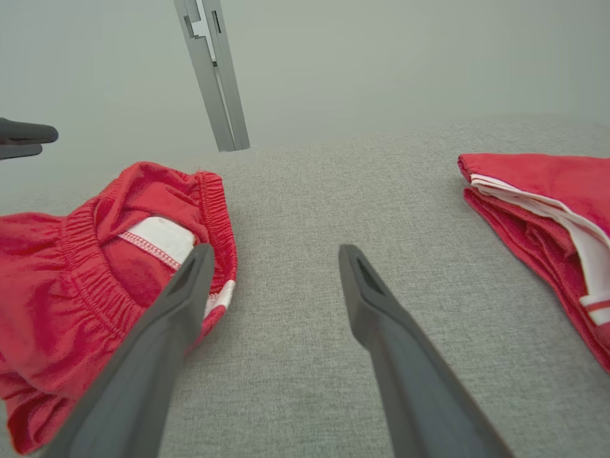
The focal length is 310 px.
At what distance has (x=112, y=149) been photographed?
0.681 metres

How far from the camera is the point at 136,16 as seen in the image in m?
0.525

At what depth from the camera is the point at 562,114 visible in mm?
407

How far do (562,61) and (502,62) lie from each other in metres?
0.112

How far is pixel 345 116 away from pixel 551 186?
491 mm

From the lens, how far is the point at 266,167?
344 mm

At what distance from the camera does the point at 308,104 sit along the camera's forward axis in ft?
2.124

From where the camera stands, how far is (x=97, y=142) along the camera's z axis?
26.32 inches

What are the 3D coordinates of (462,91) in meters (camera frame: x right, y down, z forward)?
(0.305, -0.269, 0.647)

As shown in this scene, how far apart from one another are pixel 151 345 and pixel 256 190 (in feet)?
0.801

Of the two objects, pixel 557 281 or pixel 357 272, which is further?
pixel 557 281

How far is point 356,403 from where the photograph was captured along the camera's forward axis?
0.507 feet

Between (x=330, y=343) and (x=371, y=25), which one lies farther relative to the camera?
(x=371, y=25)

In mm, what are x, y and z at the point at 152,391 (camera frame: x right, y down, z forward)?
(-30, 33, 59)

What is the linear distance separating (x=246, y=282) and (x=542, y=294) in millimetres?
175

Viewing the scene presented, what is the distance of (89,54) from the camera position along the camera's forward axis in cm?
55.6

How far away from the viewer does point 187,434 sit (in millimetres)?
146

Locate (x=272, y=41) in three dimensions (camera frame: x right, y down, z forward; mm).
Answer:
(-60, -346, 570)

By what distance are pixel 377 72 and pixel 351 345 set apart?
1.908 feet

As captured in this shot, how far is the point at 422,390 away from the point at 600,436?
0.138 meters

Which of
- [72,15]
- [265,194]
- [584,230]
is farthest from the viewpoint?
[72,15]

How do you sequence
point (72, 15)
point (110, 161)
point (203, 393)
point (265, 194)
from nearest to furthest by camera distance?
point (203, 393) < point (265, 194) < point (72, 15) < point (110, 161)
